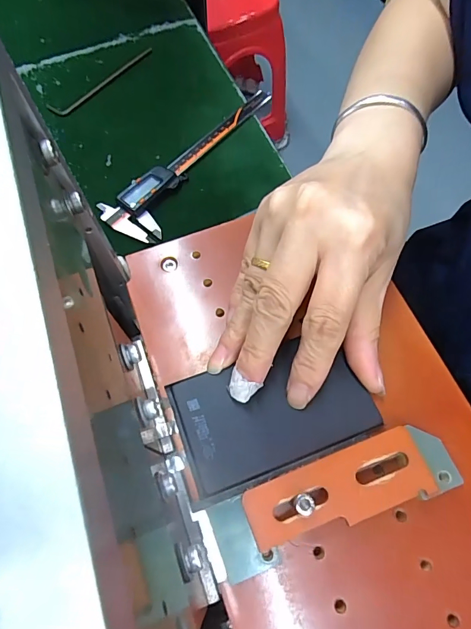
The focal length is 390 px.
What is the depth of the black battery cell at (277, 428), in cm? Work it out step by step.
Endpoints: (190, 467), (373, 398)
Real span ≈ 9.4 cm
Span in the image = √((373 − 190)² + (467 − 398)²) = 196 px
Distance from the camera = focal length × real span / span in the image = 390 × 9.4 / 196 = 18.7 cm
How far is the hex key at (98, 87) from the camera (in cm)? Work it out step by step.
Endpoints: (48, 110), (151, 52)
Real span ≈ 14.0 cm
Span in the image = √((151 − 48)² + (110 − 52)²) = 118 px
Distance from the camera = focal length × real span / span in the image = 390 × 14.0 / 118 = 46.3 cm
